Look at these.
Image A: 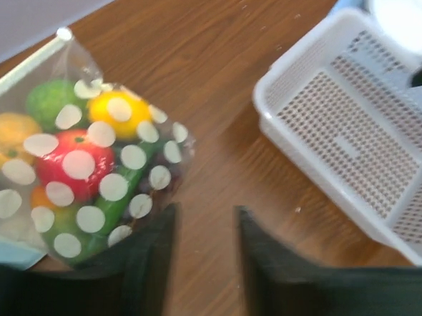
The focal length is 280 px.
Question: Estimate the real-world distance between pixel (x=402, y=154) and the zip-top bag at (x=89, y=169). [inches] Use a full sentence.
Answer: Going straight from pixel (x=402, y=154) to the zip-top bag at (x=89, y=169) covers 20.5 inches.

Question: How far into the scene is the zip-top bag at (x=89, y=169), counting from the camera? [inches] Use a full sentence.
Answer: From where the picture was taken, the zip-top bag at (x=89, y=169) is about 11.5 inches away.

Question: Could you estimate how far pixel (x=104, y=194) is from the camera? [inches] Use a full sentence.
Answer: In this image, the depth of pixel (x=104, y=194) is roughly 11.7 inches.

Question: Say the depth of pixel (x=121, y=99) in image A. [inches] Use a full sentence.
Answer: The photo places pixel (x=121, y=99) in image A at a depth of 13.4 inches.

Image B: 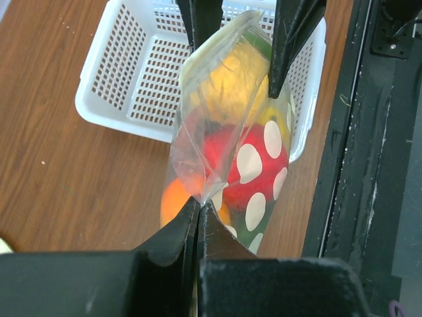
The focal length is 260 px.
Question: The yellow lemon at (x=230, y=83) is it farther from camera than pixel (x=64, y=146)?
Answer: no

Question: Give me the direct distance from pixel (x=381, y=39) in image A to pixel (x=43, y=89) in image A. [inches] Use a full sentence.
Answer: From pixel (x=381, y=39) in image A to pixel (x=43, y=89) in image A it is 19.3 inches.

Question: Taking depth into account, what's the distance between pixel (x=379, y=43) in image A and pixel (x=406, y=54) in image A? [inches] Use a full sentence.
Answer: A straight line from pixel (x=379, y=43) in image A to pixel (x=406, y=54) in image A would be 1.7 inches long.

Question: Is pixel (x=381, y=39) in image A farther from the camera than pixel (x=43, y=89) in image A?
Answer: yes

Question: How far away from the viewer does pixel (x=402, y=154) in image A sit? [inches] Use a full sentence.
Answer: The camera sees pixel (x=402, y=154) in image A at a depth of 19.5 inches.

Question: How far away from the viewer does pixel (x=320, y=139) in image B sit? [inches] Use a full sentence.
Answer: Pixel (x=320, y=139) in image B has a depth from the camera of 18.5 inches.

